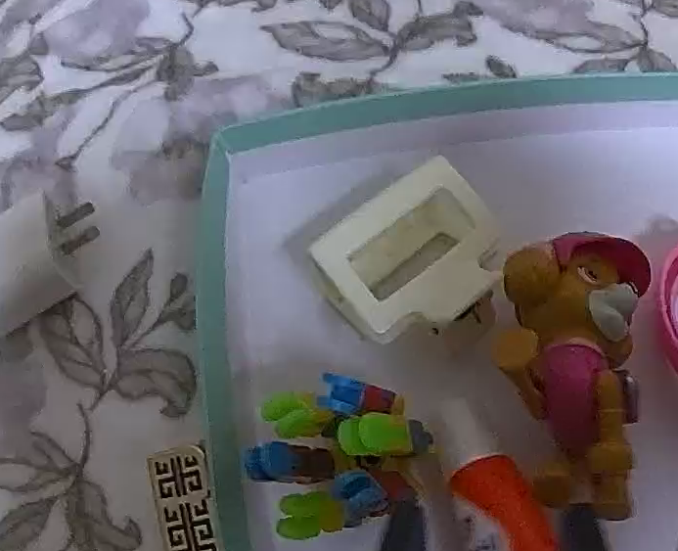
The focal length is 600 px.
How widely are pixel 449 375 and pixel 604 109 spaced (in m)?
0.117

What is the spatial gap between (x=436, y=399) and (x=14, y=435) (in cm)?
15.9

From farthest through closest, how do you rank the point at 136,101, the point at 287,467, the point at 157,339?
the point at 136,101, the point at 157,339, the point at 287,467

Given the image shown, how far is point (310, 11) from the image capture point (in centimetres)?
26.6

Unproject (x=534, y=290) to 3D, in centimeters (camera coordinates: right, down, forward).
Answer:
(5.2, 0.4, 15.4)

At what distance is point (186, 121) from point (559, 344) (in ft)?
0.574

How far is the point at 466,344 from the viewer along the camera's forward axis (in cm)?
18.4

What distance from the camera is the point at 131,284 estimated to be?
8.54 inches

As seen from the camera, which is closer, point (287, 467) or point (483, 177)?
point (287, 467)

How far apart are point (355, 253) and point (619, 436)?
8.9cm

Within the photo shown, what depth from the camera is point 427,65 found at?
24.1 cm

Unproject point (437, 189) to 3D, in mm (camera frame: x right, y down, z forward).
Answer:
(29, -26, 176)

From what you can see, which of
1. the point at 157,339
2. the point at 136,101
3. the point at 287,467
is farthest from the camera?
the point at 136,101

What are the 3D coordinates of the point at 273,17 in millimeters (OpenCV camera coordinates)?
(-36, -122, 268)

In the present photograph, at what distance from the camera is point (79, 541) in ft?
0.590

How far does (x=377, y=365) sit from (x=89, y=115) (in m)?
0.177

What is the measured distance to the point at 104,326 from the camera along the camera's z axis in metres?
0.212

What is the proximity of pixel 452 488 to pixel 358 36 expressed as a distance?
0.195 meters

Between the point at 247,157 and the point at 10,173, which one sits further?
the point at 10,173

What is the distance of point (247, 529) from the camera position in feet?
0.513

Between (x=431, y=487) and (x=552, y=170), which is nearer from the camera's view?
(x=431, y=487)

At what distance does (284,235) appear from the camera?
0.212m

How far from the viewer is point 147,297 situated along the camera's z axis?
214mm
